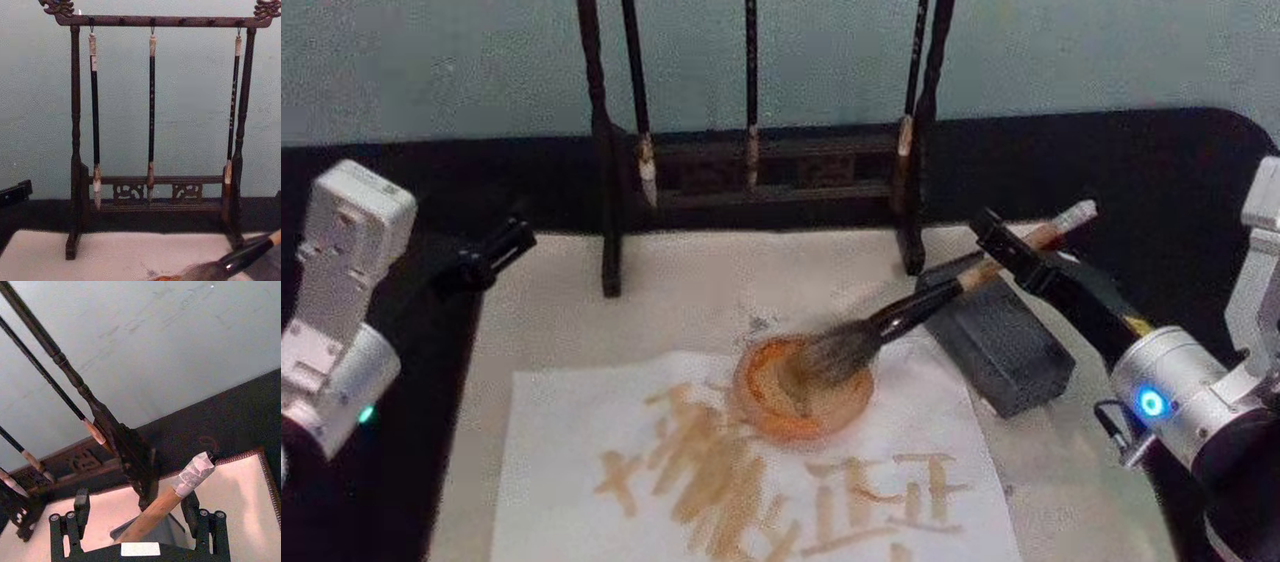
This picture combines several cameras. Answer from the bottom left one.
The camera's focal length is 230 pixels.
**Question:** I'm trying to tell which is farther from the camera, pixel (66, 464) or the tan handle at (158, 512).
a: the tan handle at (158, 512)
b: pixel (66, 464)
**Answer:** b

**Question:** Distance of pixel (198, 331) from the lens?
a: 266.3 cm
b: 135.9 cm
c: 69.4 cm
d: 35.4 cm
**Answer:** d

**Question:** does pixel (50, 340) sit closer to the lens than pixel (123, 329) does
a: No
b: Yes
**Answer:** b

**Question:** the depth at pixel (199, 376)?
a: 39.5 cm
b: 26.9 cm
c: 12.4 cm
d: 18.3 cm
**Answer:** a

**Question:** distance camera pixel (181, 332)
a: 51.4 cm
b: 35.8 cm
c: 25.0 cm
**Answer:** b

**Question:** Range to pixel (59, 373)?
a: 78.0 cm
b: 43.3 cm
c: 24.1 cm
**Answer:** b

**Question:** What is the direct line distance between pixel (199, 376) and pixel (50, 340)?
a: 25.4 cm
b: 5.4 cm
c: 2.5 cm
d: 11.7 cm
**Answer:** a

